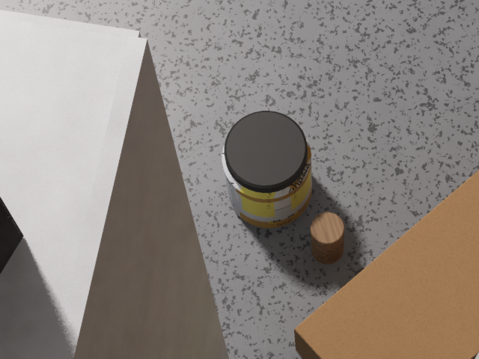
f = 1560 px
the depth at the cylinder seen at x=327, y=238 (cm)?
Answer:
~129 centimetres
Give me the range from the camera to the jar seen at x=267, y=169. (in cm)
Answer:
~127 centimetres
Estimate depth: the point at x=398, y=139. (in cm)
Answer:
~138 centimetres
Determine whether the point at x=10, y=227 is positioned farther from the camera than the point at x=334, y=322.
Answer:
No
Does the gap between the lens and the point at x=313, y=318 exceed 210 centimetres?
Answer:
No
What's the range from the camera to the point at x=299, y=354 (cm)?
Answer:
~132 centimetres
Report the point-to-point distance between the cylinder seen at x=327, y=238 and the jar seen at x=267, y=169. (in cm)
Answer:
~8 centimetres
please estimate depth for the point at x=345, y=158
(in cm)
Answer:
~138 centimetres
